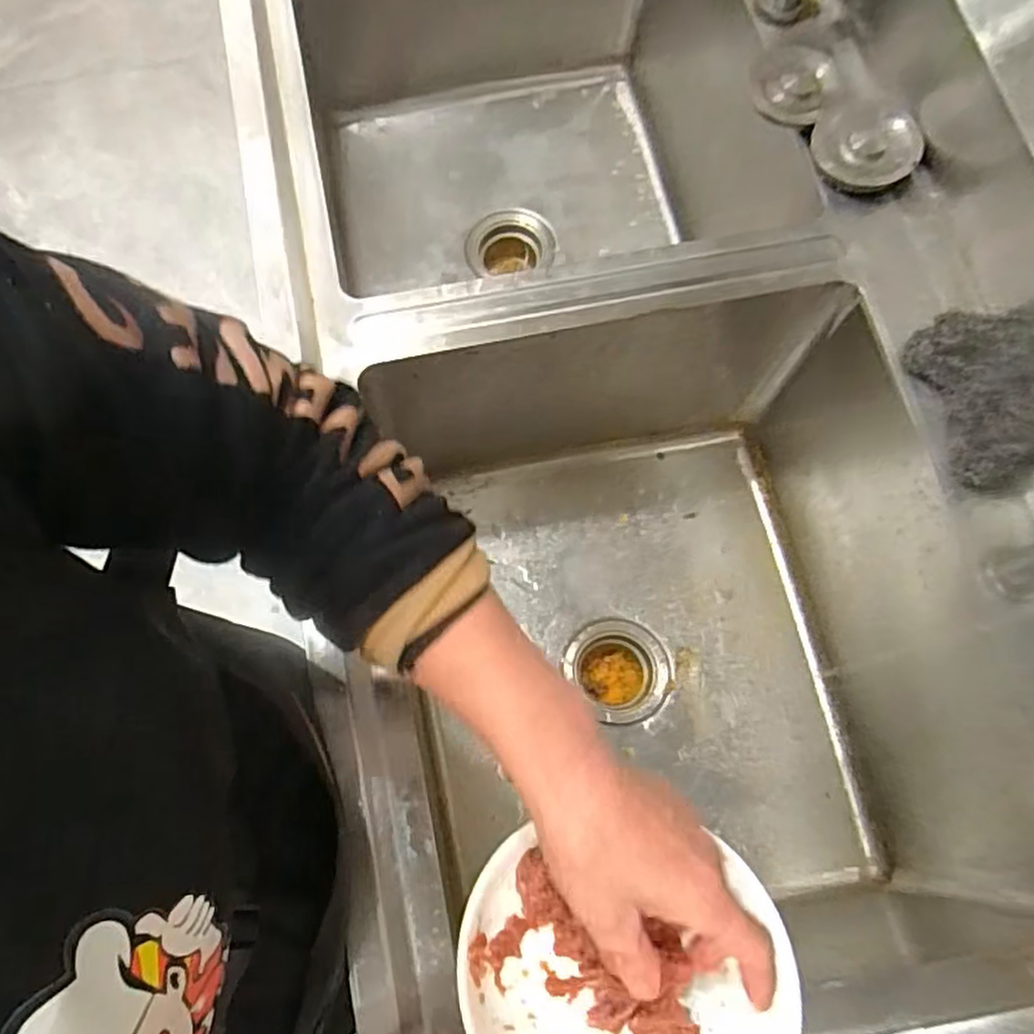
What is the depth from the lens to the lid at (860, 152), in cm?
57.4
